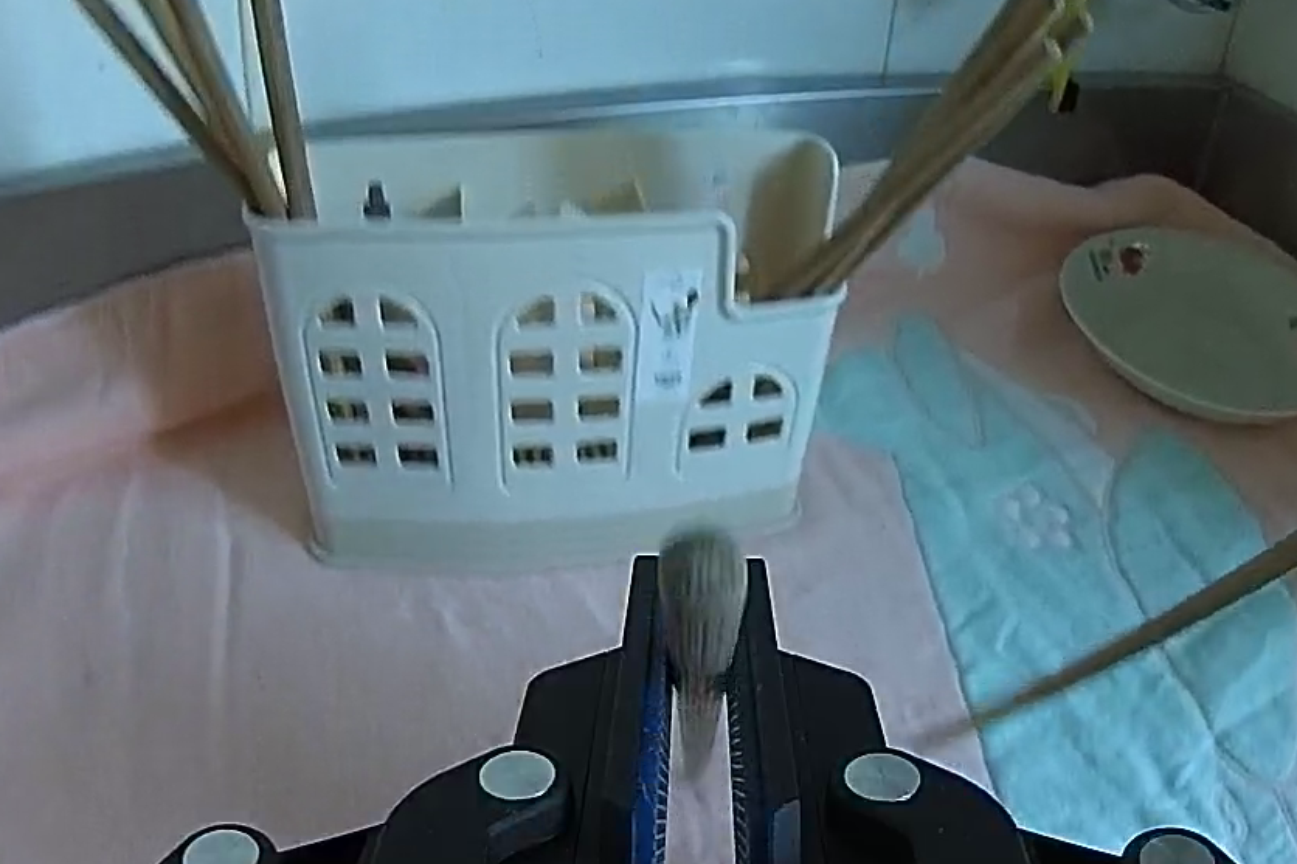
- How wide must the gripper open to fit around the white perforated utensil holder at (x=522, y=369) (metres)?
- roughly 0.185 metres
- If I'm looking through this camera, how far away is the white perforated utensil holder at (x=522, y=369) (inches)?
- roughly 11.8 inches
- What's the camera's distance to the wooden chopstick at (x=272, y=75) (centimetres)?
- roughly 23.3 centimetres
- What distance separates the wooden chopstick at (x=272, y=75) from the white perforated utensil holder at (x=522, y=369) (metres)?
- roughly 0.120 metres
